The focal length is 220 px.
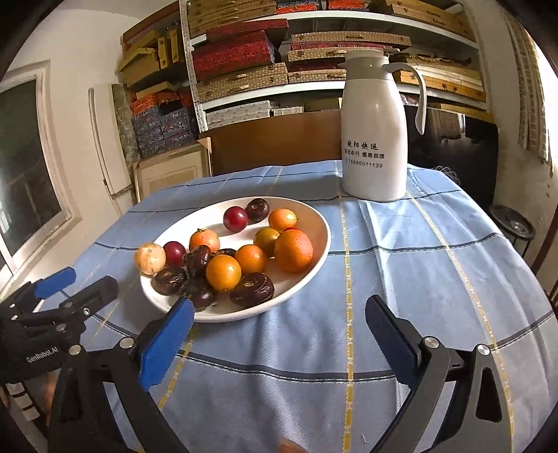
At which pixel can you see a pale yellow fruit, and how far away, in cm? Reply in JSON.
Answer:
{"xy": [151, 259], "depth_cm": 22.7}

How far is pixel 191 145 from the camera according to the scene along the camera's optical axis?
1.15 meters

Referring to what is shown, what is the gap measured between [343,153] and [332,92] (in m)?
0.92

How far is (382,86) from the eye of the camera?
0.28 metres

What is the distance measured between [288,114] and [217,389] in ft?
3.99

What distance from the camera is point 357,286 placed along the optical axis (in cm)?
22.4

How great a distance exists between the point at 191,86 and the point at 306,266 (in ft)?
4.33

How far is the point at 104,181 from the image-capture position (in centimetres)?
105.2

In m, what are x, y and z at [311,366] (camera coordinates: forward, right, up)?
(0.157, 0.026, -0.109)

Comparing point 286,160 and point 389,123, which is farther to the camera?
point 286,160

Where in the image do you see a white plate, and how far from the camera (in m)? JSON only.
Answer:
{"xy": [310, 214], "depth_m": 0.309}

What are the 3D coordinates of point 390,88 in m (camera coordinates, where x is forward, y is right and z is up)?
(0.276, 0.196, 0.265)

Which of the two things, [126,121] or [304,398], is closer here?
[304,398]

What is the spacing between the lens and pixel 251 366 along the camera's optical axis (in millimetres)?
162

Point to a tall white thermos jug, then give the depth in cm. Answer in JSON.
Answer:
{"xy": [375, 139], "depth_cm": 32.2}

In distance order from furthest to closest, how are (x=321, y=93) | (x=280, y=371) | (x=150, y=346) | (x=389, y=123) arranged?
(x=321, y=93) → (x=389, y=123) → (x=280, y=371) → (x=150, y=346)

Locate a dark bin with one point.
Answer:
(513, 227)

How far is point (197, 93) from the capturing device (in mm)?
1002

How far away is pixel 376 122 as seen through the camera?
31.0cm

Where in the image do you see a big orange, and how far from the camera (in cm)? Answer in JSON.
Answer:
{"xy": [294, 250], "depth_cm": 22.2}

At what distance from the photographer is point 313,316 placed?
20.1 centimetres

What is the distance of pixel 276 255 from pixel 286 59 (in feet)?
3.83
